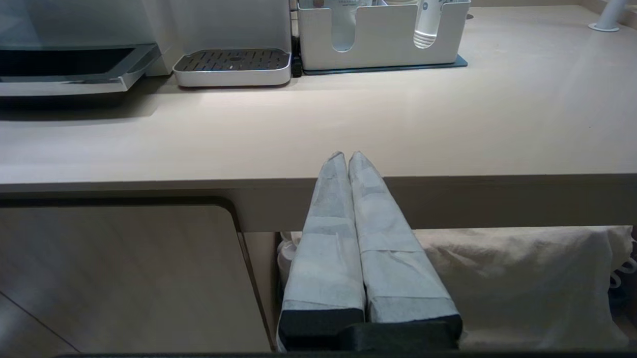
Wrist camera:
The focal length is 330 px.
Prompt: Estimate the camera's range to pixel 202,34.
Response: 57.1 cm

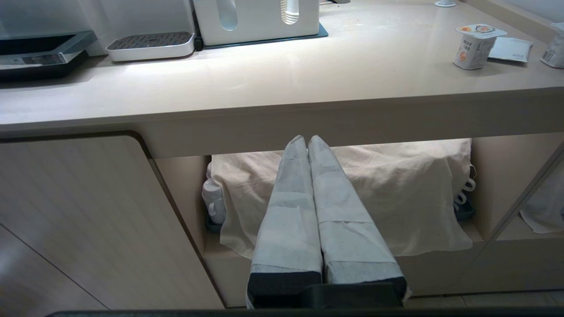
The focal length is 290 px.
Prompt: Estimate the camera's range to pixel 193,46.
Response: 64.5 cm

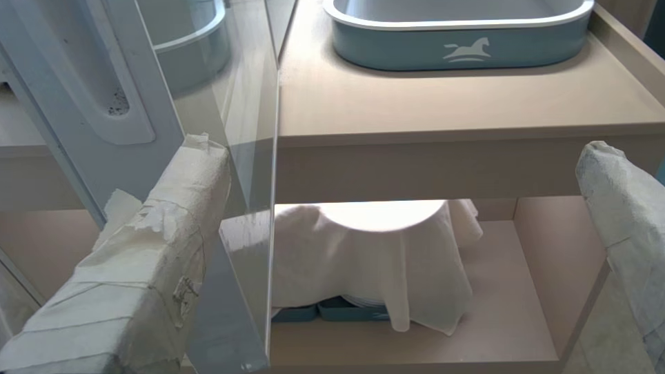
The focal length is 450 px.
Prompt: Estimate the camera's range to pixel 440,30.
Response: 50.4 cm

